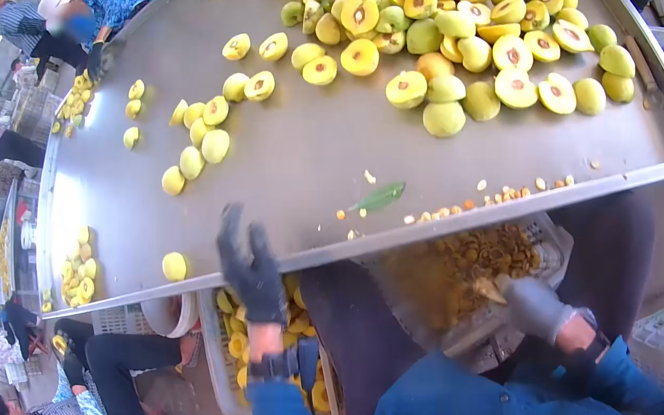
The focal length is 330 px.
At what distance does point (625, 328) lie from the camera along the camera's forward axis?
271 mm

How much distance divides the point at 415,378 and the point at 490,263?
14.10 inches

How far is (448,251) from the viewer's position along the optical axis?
0.712 m

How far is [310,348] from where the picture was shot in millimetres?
393

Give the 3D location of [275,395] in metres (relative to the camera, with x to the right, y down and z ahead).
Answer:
(-0.078, 0.221, 0.343)

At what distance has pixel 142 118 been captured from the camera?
836 millimetres

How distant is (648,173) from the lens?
279 mm

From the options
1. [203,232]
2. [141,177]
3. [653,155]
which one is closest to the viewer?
[653,155]

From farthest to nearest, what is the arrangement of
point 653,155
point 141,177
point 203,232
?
point 141,177 → point 203,232 → point 653,155

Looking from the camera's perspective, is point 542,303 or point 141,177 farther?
point 141,177

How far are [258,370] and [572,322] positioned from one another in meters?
0.395

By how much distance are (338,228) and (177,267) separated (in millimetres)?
377

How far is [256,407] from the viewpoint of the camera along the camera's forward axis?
1.112 feet

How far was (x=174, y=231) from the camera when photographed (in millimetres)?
686

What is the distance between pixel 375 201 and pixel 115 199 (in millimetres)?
794

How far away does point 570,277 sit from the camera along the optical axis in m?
0.365

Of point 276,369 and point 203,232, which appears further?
point 203,232

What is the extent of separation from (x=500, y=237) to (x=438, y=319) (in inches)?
9.40

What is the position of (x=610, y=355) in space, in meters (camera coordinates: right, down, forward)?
(0.324, 0.177, 0.250)

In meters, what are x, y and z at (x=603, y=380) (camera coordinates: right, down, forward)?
(0.308, 0.203, 0.240)

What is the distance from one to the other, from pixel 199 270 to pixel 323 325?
30.5 centimetres

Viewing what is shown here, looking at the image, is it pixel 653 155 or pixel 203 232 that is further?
pixel 203 232

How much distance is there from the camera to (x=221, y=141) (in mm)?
632
